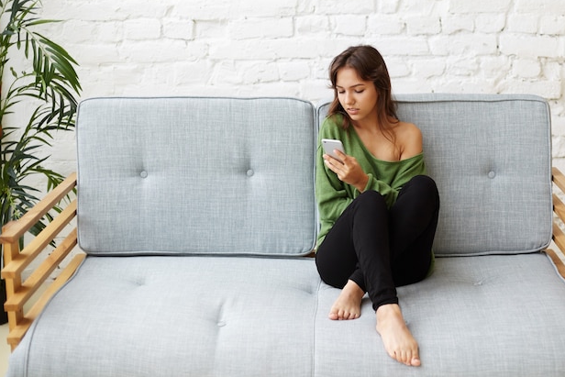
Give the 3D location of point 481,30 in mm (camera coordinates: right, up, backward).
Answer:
(759, 600, -2710)

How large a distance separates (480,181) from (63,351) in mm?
1347

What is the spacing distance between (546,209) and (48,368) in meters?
1.55

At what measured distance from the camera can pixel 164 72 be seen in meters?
2.78

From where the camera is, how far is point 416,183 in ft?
6.55

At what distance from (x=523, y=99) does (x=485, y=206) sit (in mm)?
369

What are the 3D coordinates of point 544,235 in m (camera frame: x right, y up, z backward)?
(0.83, -0.15, -2.25)

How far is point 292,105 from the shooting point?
2305 mm

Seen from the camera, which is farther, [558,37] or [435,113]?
[558,37]

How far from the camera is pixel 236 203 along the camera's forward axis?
2.28 m

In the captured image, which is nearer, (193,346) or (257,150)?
(193,346)

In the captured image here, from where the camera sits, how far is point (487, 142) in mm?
2276

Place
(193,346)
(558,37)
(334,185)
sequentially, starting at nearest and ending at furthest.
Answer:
1. (193,346)
2. (334,185)
3. (558,37)

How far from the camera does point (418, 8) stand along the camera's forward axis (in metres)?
2.70

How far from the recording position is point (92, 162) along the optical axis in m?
2.28

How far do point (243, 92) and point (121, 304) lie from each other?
1.16 meters

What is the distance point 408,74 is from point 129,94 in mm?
1095

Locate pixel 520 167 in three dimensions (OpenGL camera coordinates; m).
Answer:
(0.76, 0.07, -2.27)

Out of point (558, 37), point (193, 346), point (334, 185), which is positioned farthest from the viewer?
point (558, 37)

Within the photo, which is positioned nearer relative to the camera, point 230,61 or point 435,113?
point 435,113

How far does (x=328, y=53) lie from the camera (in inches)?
108

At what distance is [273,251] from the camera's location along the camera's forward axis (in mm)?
2273

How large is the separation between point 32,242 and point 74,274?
8.1 inches
